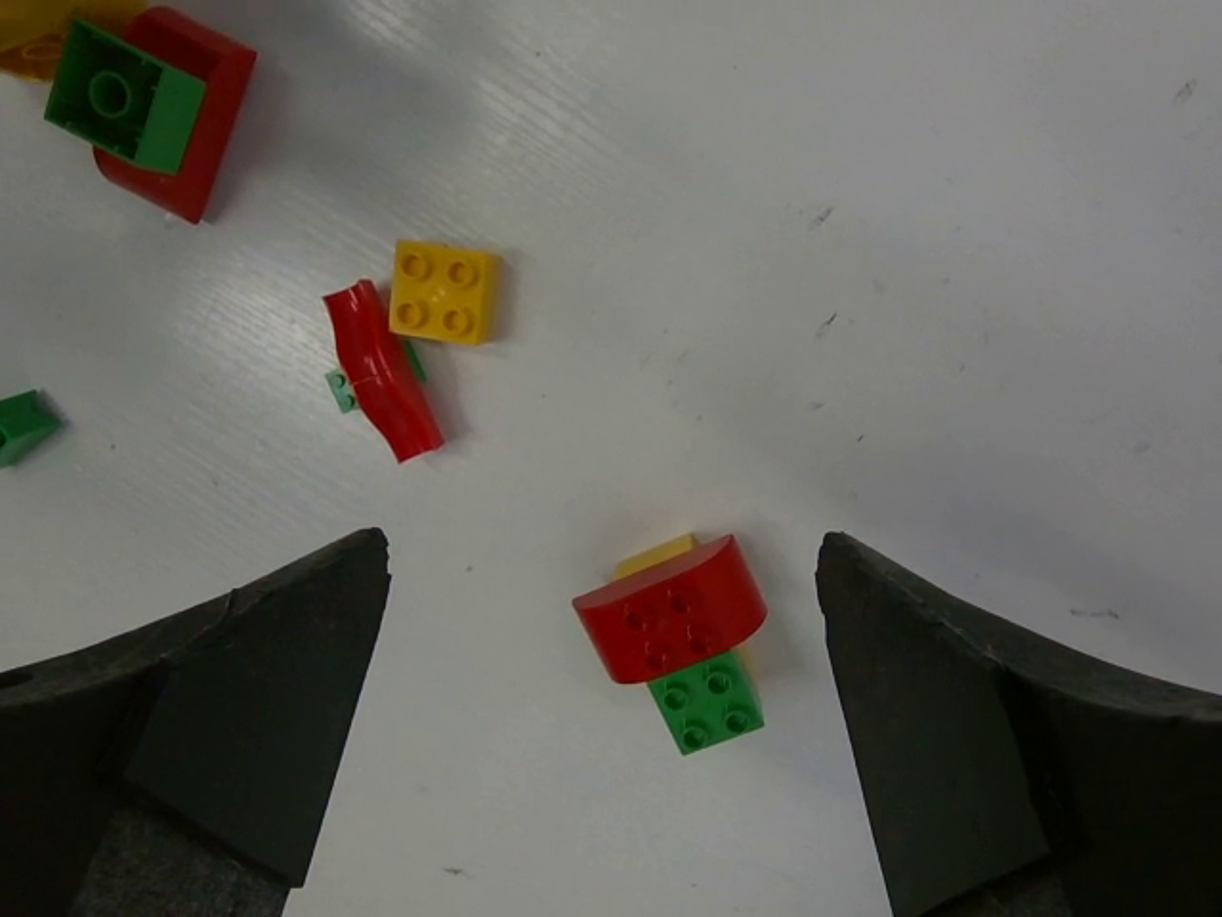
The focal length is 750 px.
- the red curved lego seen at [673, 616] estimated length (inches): 2.3
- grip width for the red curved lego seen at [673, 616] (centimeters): 3.6
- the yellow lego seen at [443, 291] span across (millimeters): 35
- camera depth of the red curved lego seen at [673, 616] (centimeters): 25.2
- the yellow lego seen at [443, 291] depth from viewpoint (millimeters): 252
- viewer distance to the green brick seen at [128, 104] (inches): 8.8
